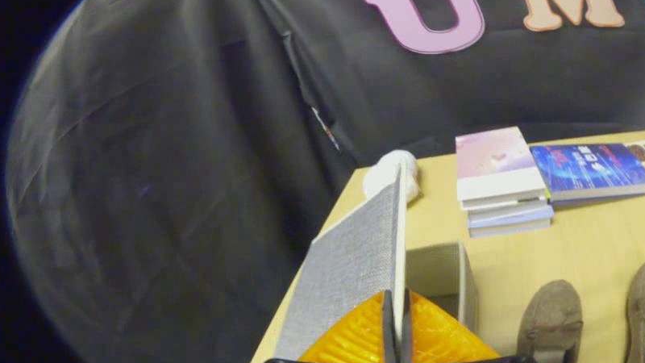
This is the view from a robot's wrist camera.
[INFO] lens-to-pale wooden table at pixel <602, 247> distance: 0.229 metres
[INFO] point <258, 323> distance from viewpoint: 0.599 metres
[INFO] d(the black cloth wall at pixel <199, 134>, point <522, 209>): 0.713 metres
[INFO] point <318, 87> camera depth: 0.885 metres
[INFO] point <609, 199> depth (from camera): 0.273 metres
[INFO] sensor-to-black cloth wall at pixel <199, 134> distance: 0.593 metres
